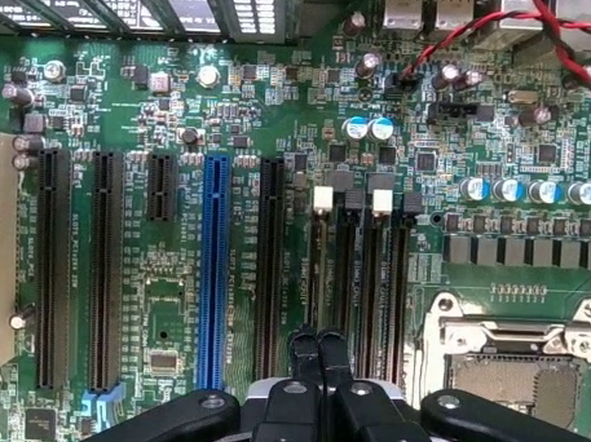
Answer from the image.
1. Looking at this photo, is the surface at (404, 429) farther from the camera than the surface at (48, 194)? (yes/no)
no
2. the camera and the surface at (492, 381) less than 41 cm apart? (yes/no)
yes
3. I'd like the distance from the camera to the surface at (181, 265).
approximately 19.3 cm
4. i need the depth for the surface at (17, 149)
approximately 17.5 cm
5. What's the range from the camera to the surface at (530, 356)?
approximately 19.6 cm
